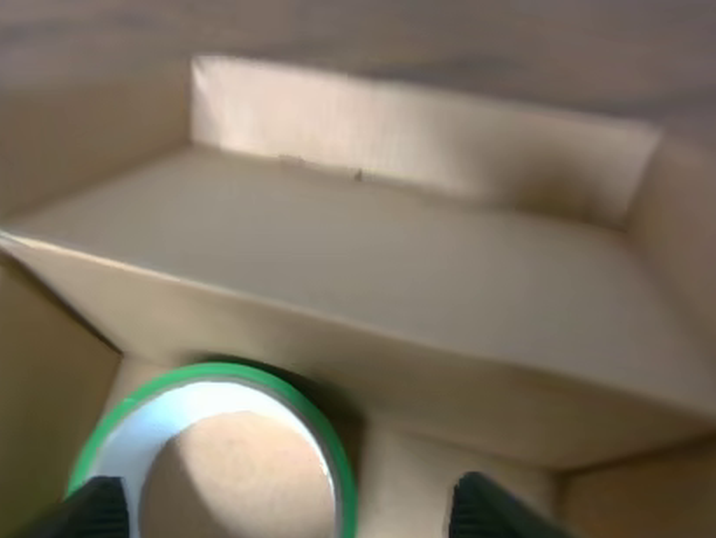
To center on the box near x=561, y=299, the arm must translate right.
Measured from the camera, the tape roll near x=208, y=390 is 20.1 centimeters away.
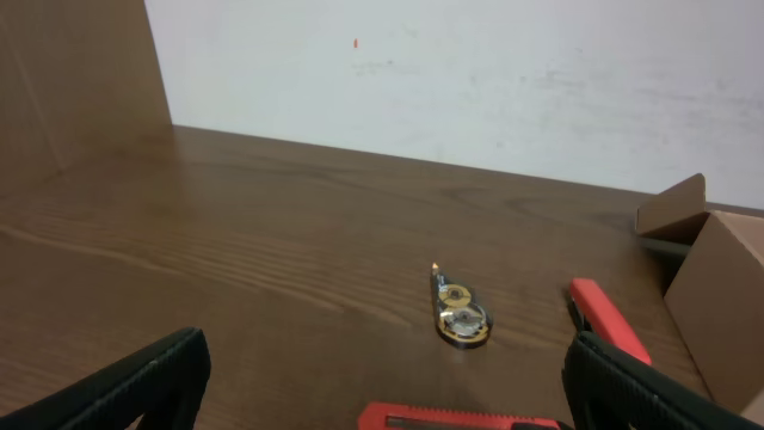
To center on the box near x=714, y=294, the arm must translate right.
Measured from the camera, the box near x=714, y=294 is 30.1 centimeters away.
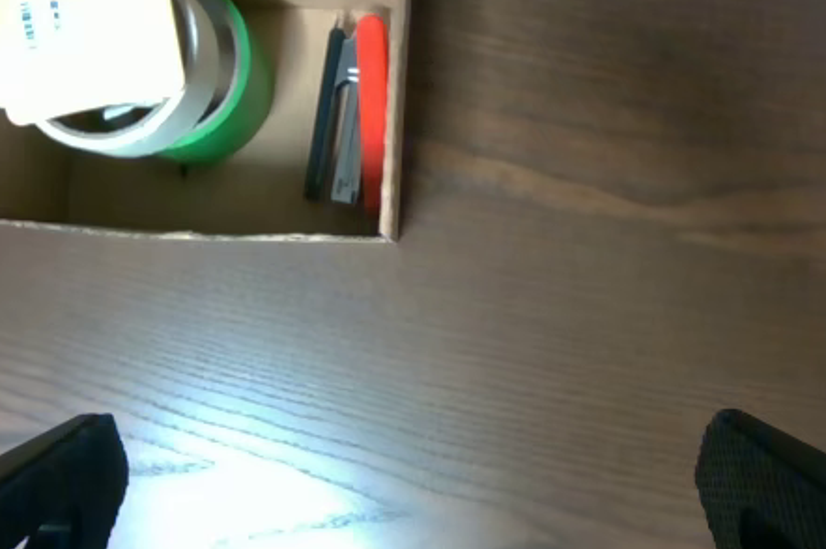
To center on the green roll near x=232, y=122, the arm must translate left.
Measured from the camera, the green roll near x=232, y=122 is 29.9 centimeters away.
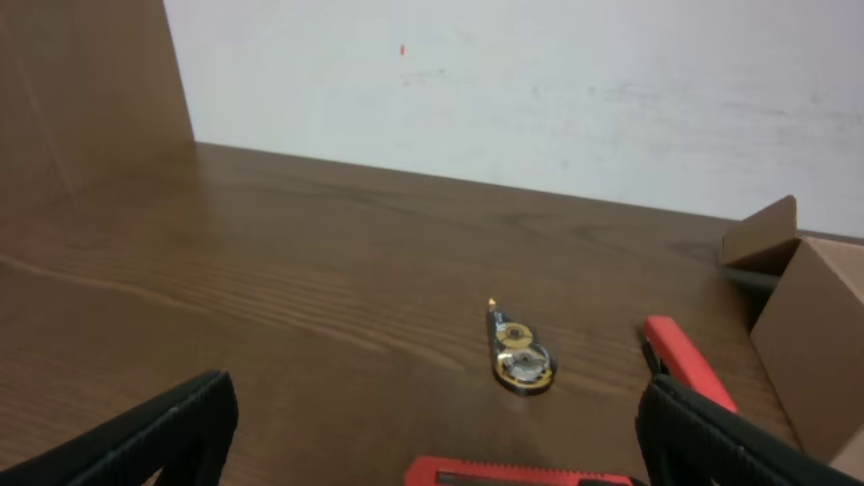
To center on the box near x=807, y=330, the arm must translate right.
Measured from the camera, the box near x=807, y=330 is 30.2 centimeters away.
